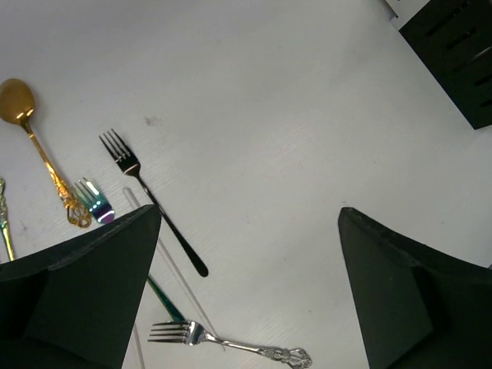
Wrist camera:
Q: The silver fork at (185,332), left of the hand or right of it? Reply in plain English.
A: In this image, the silver fork at (185,332) sits on the gripper's left.
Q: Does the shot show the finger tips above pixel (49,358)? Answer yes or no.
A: Yes.
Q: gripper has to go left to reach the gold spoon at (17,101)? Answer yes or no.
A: Yes.
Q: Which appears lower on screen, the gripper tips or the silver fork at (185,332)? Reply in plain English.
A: In the camera image, the silver fork at (185,332) appears lower than the gripper tips.
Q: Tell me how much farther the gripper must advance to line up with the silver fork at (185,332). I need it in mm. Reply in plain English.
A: The forward distance from the fingertips along the gripper's axis to the silver fork at (185,332) is 17 mm.
